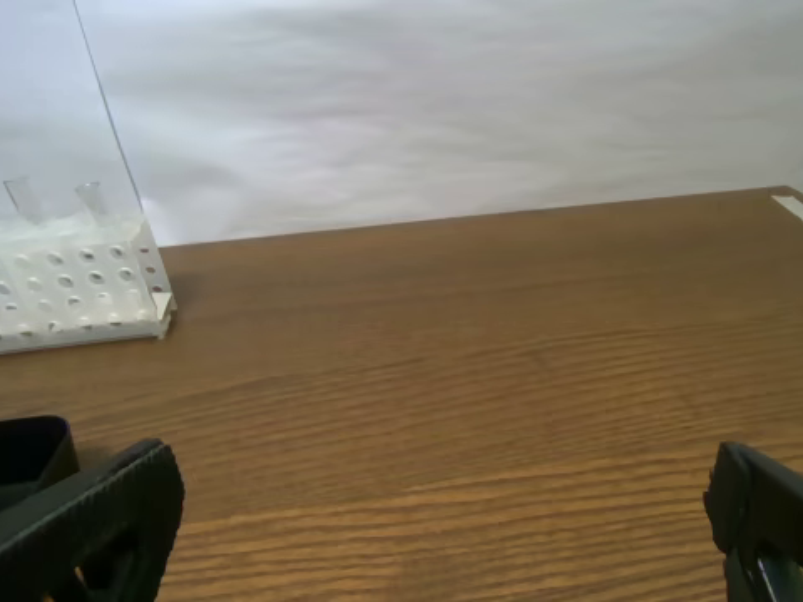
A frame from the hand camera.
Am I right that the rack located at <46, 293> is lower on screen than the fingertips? no
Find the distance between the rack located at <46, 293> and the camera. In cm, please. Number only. 41.6
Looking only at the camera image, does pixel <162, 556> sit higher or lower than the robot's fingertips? lower
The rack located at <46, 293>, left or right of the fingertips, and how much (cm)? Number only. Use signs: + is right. -32.5
